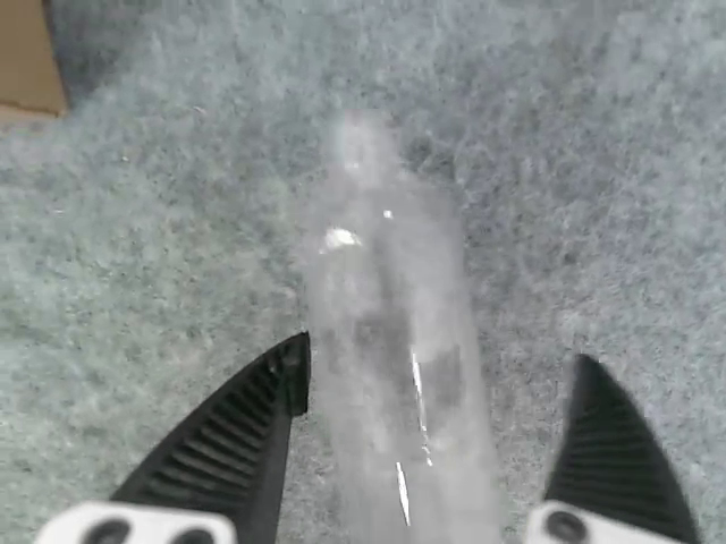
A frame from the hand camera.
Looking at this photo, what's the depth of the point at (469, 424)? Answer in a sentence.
The camera is separated from the point at (469, 424) by 16.8 cm.

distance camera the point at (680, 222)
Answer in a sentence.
The estimated depth of the point at (680, 222) from the camera is 16.8 cm.

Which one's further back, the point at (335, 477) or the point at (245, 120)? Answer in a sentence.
Comparing the point at (245, 120) and the point at (335, 477), the more distant object is the point at (335, 477).

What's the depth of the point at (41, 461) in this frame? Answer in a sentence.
The point at (41, 461) lies at roughly 16.6 cm from the camera.

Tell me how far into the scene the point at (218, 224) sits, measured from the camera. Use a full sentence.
The distance between the camera and the point at (218, 224) comes out to 15.5 cm.

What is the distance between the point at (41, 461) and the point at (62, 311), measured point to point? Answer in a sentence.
The distance separating the point at (41, 461) and the point at (62, 311) is roughly 5.2 cm.

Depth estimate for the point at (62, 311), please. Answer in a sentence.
The estimated depth of the point at (62, 311) from the camera is 15.7 cm.

